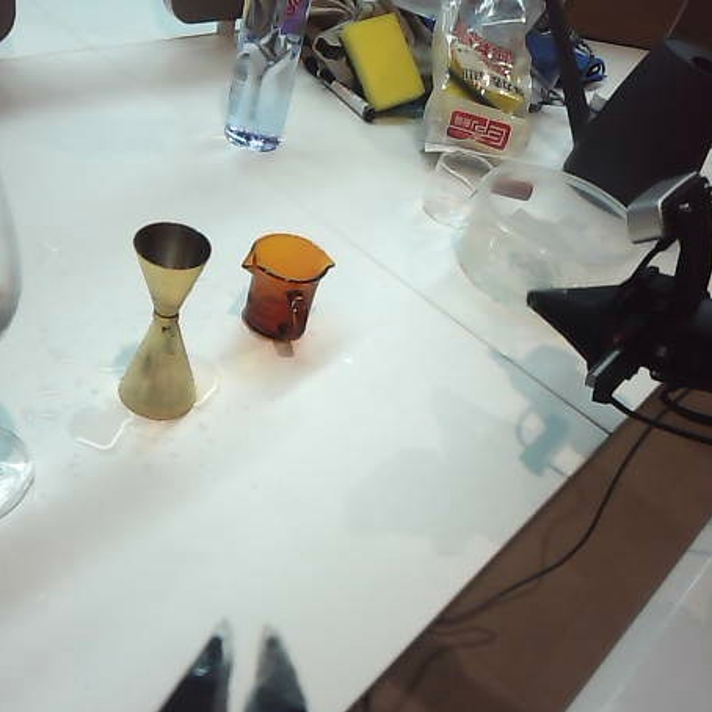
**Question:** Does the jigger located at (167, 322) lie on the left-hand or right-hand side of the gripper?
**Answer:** left

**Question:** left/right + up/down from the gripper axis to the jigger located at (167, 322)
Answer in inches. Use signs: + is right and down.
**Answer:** (-3.3, 4.0)

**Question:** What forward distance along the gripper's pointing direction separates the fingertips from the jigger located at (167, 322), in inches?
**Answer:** 13.1

